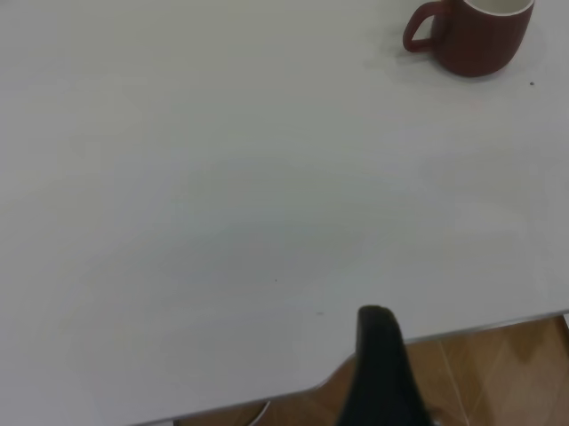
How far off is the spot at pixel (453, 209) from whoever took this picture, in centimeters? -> 52.5 centimeters
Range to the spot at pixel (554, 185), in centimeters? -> 53.6 centimeters
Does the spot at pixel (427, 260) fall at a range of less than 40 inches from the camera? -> yes
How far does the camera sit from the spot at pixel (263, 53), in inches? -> 23.9 inches
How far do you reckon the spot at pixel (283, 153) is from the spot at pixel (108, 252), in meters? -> 0.193 meters
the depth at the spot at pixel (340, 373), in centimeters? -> 46.6 centimeters
